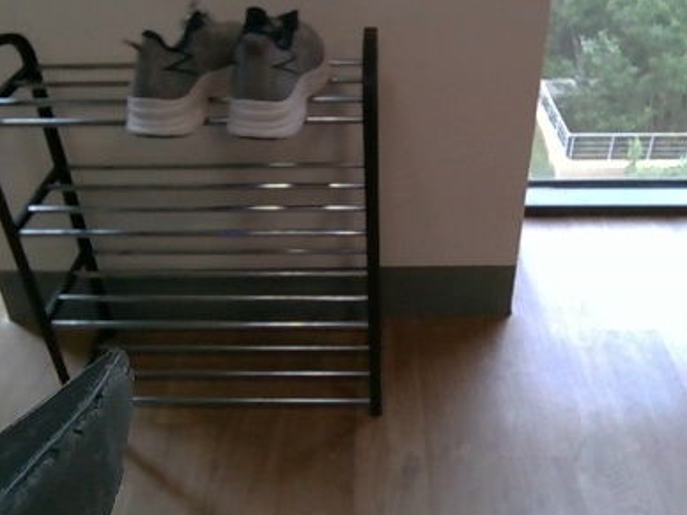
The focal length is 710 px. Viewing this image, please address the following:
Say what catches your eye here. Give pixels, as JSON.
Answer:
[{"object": "rack", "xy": [211, 266]}]

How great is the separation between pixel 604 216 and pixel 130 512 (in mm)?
1082

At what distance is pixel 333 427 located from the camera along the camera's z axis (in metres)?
1.047

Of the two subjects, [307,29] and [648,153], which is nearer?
[307,29]

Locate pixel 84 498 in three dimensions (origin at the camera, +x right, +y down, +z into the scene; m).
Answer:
(-0.031, 0.029, 0.087)

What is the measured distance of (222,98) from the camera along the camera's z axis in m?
0.847

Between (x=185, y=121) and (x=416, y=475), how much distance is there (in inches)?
22.26

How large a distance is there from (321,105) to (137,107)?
0.822 feet

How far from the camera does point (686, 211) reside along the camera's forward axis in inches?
58.67

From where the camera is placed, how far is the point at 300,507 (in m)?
0.951

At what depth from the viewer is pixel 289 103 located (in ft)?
2.610

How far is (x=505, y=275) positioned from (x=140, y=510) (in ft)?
2.145

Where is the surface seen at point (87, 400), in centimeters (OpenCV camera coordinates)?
(-3.1, 1.7, 8.8)

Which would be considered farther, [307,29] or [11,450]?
[307,29]

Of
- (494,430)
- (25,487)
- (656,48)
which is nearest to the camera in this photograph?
(25,487)

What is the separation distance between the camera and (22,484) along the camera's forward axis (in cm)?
7.5

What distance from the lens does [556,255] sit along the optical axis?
137.3cm

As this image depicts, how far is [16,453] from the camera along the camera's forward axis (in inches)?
3.08
